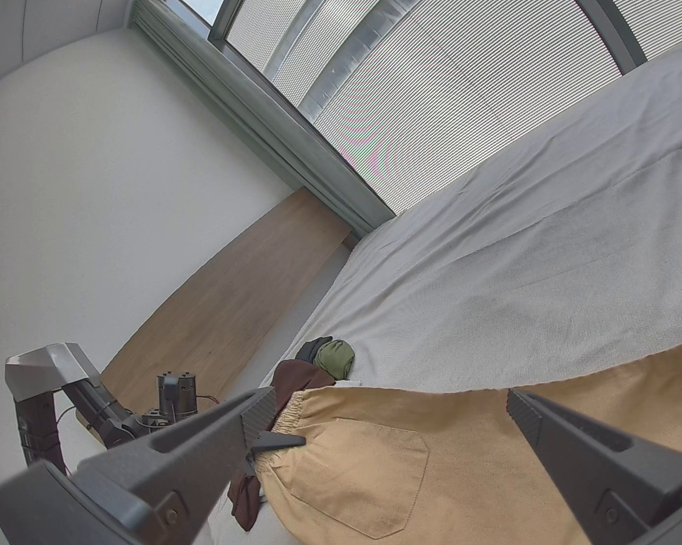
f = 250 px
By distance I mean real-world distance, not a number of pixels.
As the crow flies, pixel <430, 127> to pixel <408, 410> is 1196 millimeters.
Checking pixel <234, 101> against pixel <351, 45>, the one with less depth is pixel <351, 45>.
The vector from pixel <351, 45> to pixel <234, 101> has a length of 701 millimeters.
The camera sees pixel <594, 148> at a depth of 332 millimeters.
